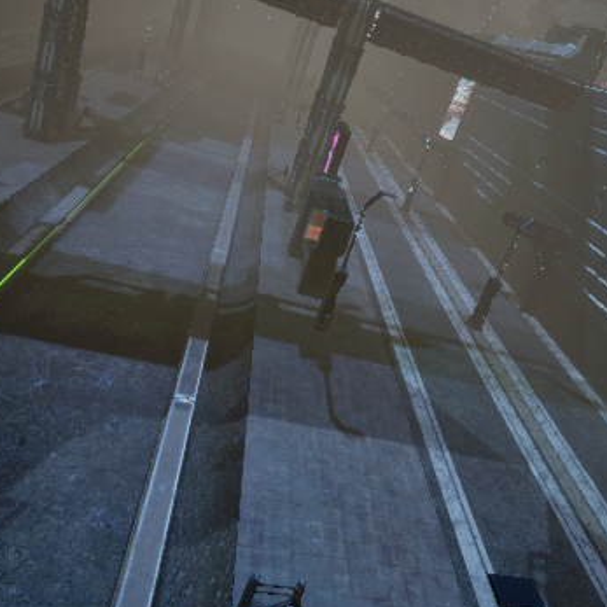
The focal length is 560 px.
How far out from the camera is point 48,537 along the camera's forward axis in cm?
1305

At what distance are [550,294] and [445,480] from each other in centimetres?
1557

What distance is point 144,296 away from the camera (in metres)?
21.7

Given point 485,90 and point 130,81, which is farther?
point 130,81

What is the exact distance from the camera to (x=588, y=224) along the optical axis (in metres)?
25.4

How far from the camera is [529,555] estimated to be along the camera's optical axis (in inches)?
578

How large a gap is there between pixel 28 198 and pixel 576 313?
24.8m

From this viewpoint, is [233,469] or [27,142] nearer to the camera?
[233,469]

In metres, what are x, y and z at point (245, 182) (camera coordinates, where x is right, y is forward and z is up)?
(-3.72, 36.80, 8.15)

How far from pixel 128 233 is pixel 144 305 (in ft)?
19.2

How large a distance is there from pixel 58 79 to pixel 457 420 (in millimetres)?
26324

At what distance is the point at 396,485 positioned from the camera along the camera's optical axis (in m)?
15.4

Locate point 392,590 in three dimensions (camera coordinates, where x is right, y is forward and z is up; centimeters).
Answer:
(197, 1281, -587)

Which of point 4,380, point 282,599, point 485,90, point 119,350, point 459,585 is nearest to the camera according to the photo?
point 282,599

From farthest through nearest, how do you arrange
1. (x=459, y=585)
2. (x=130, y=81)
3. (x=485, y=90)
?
(x=130, y=81)
(x=485, y=90)
(x=459, y=585)

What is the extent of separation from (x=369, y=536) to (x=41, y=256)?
15.7 metres

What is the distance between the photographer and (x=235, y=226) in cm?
2994

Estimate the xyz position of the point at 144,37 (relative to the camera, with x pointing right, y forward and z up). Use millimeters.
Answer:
(-22058, 75607, 37199)

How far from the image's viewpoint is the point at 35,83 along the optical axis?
90.1 feet

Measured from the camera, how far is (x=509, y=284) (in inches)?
1265

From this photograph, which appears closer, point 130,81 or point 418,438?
point 418,438

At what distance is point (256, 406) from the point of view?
16526mm

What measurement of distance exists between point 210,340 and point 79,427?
572cm
